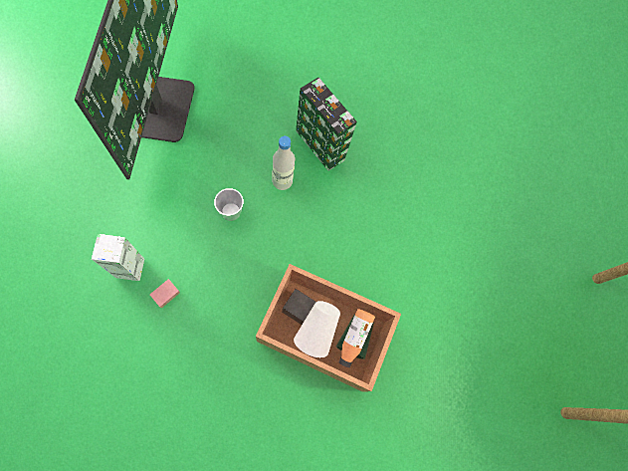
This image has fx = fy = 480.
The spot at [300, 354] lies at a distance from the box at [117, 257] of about 1.6 ft.
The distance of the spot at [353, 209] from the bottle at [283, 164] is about 0.9 ft.
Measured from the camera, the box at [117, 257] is 3.6 ft away.
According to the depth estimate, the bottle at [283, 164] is 4.1 ft from the camera.
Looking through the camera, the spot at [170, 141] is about 4.7 ft away.
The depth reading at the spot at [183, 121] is 4.7 ft.
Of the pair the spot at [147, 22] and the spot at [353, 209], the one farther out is the spot at [353, 209].
